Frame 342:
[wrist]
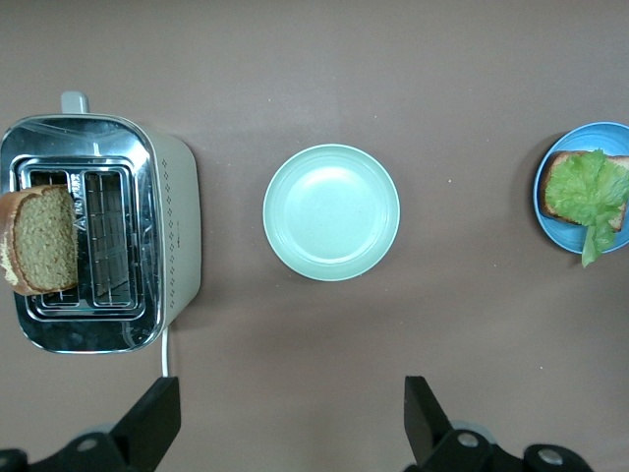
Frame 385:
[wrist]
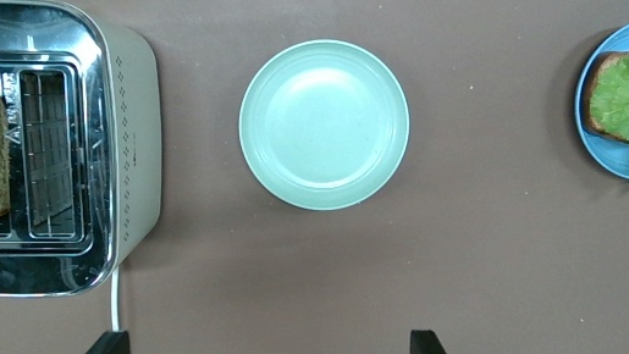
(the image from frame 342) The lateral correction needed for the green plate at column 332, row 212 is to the right.
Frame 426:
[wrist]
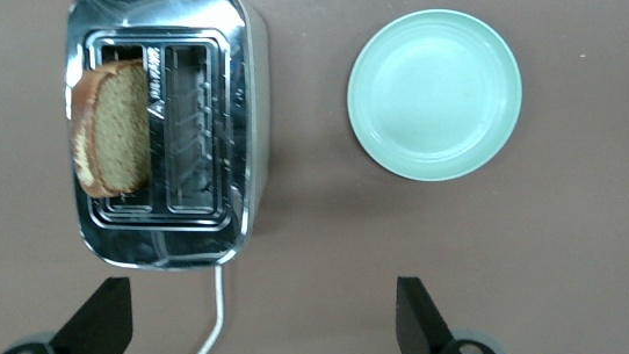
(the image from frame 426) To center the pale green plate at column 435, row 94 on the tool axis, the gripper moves 0.18m to the right and 0.06m up.
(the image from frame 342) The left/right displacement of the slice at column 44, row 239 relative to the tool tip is 0.25m to the left.
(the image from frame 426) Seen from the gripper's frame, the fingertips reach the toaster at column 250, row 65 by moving 0.03m to the left, 0.09m up and 0.22m forward.
